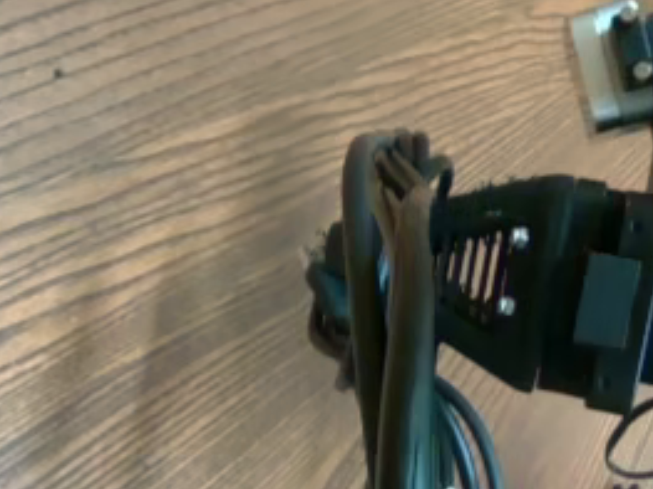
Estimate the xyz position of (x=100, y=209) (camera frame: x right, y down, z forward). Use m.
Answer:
(-0.084, -0.013, 0.317)

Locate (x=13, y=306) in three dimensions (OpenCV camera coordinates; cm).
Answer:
(-10.4, 2.1, 28.5)

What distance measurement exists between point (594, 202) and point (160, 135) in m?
0.188

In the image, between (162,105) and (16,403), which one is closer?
(16,403)

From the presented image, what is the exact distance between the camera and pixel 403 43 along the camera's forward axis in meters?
0.503

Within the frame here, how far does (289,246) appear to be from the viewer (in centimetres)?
39.0

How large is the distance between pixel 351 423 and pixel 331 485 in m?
0.033

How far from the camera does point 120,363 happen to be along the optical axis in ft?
1.016

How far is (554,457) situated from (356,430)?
21.2 cm

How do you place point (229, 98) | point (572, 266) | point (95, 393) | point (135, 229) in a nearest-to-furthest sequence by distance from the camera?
1. point (572, 266)
2. point (95, 393)
3. point (135, 229)
4. point (229, 98)

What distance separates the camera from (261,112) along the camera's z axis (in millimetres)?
395

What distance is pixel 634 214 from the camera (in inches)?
8.78

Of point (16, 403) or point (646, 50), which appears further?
point (16, 403)

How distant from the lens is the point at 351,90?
1.486 feet

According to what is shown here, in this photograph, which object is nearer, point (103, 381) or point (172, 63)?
point (103, 381)

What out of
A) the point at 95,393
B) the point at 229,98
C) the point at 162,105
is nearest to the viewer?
the point at 95,393

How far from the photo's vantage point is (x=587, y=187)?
0.773 feet

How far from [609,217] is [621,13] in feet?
0.226

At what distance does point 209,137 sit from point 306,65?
0.087 meters

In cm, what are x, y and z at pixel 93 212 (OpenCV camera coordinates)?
(-8.6, -1.2, 31.5)

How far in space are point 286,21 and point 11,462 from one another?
252mm

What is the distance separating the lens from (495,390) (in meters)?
0.505

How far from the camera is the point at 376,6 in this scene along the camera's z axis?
1.597ft
